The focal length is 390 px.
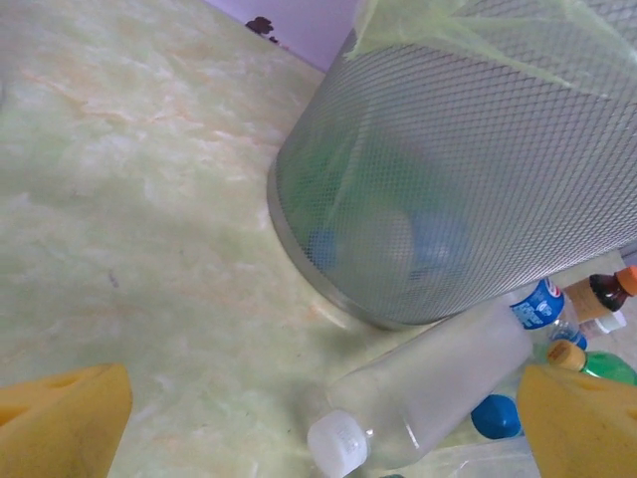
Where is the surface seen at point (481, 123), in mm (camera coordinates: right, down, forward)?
(75, -53, 179)

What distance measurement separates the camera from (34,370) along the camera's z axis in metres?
0.183

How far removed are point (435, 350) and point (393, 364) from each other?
0.131 ft

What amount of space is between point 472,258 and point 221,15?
0.382m

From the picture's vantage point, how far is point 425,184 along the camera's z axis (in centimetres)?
21.1

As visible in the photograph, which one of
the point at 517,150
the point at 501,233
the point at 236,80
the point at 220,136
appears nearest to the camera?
the point at 517,150

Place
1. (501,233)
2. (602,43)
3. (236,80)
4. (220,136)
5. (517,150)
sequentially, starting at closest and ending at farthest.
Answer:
1. (602,43)
2. (517,150)
3. (501,233)
4. (220,136)
5. (236,80)

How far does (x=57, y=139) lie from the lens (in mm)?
249

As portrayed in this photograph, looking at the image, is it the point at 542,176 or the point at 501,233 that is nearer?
the point at 542,176

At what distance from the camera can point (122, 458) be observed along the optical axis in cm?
18.4

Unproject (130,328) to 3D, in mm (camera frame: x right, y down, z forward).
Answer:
(-104, 50, 215)

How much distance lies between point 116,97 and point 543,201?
11.64 inches

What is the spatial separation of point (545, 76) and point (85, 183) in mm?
255

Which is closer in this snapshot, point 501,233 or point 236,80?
point 501,233

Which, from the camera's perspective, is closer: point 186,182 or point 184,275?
point 184,275

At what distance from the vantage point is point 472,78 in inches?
6.74

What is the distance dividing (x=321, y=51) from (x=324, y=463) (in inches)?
18.37

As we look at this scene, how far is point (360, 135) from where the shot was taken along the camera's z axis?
0.227 metres

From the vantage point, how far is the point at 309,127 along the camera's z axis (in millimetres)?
280

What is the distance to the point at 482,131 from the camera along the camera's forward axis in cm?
18.1

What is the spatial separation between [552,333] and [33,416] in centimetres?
43.8

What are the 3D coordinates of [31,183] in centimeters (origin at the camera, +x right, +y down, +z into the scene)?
(-16.8, -3.2, 22.7)

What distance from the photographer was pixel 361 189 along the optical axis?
238 millimetres
